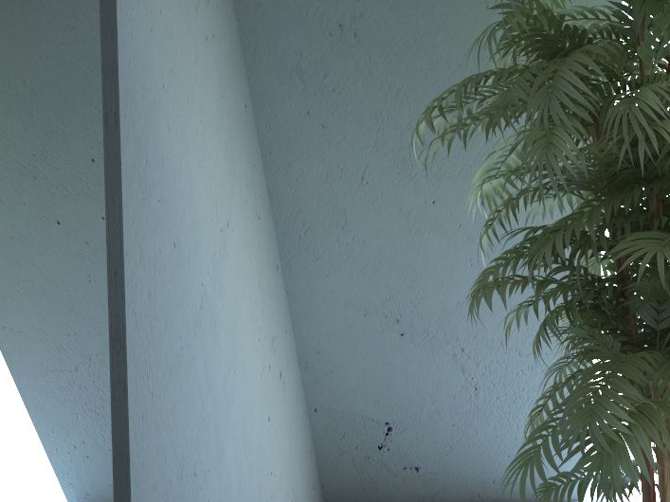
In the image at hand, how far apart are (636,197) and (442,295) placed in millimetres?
1404

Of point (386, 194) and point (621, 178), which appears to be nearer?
point (621, 178)

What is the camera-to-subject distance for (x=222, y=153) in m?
2.27

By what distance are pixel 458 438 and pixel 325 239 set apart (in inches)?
43.1

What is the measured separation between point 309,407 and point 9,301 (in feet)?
7.54

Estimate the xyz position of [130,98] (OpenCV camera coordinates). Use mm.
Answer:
(-387, -288, 1620)

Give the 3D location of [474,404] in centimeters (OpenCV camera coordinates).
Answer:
(55, 61, 330)

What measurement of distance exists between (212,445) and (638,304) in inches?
41.4

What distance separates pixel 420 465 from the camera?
139 inches

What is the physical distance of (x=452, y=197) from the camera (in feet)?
9.11

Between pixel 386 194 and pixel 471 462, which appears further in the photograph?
pixel 471 462

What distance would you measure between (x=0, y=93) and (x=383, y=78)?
60.4 inches

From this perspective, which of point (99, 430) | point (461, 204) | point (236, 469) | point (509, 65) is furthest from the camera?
point (461, 204)

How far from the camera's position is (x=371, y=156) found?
2714 millimetres

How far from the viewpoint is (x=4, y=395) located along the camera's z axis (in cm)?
116

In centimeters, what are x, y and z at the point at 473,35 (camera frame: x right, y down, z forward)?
(41, -64, 246)

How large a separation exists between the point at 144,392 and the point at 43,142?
548 mm

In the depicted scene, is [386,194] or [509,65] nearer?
[509,65]

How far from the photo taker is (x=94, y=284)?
1461 mm

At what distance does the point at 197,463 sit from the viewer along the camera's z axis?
193 cm

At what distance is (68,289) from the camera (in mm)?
1363

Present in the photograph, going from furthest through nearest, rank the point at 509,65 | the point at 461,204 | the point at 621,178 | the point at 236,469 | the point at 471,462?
the point at 471,462, the point at 461,204, the point at 236,469, the point at 509,65, the point at 621,178

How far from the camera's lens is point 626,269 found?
1.81 meters
